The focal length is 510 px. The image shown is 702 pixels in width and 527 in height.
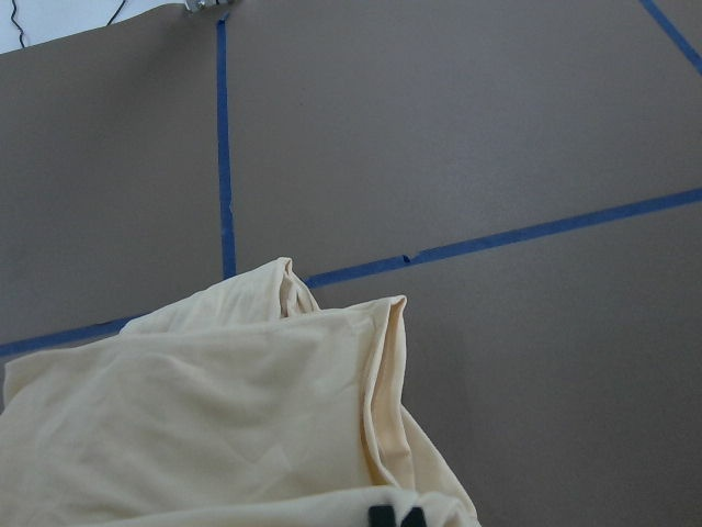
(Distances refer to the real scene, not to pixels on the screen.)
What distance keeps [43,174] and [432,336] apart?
38.9cm

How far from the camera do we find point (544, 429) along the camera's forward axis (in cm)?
28.2

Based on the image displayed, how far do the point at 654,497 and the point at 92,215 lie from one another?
17.33 inches

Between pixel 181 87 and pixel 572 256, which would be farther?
pixel 181 87

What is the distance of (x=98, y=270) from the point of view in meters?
0.396

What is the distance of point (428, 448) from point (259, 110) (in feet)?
1.084

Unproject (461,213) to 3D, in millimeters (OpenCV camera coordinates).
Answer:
(79, -35, 368)

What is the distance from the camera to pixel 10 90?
55.1cm

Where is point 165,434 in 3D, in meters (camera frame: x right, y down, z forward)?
(-0.110, 0.101, 0.298)

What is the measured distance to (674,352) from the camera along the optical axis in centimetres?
29.2

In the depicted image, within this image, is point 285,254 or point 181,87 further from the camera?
point 181,87

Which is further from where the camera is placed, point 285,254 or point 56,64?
point 56,64

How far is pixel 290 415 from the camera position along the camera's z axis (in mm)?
297

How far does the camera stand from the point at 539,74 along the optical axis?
1.414 feet

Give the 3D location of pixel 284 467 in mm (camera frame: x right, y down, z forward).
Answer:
(-38, 115, 284)

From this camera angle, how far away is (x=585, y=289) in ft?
1.057

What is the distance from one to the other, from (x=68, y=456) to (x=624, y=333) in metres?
0.338

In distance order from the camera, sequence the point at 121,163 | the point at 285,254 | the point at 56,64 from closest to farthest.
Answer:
the point at 285,254 → the point at 121,163 → the point at 56,64

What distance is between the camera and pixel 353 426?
0.933ft

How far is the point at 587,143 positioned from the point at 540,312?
150 millimetres

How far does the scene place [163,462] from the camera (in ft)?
0.951

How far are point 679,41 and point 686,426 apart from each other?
0.329 metres

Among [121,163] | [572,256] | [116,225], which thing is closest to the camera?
[572,256]
